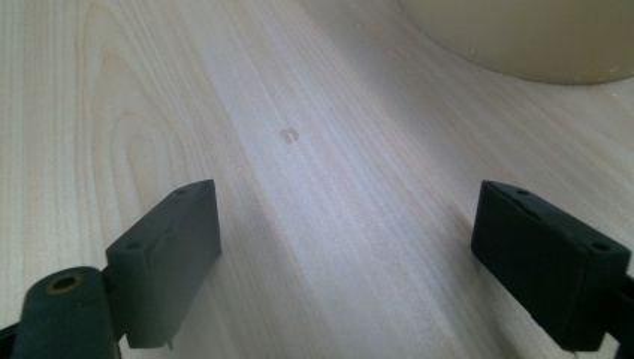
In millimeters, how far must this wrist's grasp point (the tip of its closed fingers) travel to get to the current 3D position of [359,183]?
8

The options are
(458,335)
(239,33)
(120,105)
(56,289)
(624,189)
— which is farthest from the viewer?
(239,33)

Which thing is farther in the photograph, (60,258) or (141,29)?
(141,29)

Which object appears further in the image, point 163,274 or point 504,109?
point 504,109

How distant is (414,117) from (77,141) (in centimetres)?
13.1

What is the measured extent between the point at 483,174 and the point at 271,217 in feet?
0.250

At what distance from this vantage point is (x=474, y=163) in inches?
4.62

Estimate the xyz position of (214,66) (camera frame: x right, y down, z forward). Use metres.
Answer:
(-0.045, -0.049, 0.142)

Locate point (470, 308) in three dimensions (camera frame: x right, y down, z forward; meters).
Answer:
(0.045, 0.038, 0.094)

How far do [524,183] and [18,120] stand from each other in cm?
19.4

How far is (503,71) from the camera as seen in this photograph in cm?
13.7

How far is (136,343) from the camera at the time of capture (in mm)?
61

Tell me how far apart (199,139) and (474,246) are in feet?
0.337

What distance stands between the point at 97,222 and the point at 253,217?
0.170ft

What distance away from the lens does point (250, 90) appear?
0.444 ft

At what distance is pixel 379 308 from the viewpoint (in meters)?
0.094

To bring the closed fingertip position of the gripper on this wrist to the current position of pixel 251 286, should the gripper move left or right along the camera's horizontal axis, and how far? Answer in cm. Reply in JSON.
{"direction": "left", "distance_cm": 2.8}

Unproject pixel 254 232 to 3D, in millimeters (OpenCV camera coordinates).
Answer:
(-20, 17, 106)

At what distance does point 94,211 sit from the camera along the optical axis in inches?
4.30

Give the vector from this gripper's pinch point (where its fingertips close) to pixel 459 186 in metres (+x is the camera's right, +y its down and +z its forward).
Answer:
(0.041, -0.004, 0.001)

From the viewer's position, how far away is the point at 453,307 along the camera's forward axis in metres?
0.094

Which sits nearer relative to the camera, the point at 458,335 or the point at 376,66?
the point at 458,335

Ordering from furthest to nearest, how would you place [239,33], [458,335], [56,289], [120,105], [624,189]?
1. [239,33]
2. [120,105]
3. [624,189]
4. [458,335]
5. [56,289]

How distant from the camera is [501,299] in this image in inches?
3.73

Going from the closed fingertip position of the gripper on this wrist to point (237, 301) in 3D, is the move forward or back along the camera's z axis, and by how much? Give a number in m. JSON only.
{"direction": "back", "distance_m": 0.017}

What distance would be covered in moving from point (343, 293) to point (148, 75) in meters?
0.121

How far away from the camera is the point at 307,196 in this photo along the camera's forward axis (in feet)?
0.366
